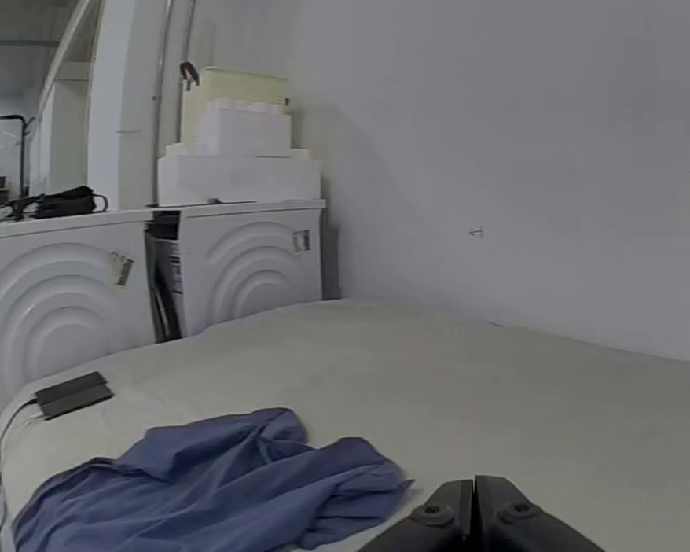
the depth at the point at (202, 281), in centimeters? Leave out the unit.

134.0

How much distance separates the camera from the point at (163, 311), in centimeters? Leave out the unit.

133.3

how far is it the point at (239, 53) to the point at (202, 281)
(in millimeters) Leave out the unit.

1458

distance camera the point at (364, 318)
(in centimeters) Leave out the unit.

127.1

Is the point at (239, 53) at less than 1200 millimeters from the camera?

no

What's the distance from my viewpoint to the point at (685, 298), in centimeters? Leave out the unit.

86.6

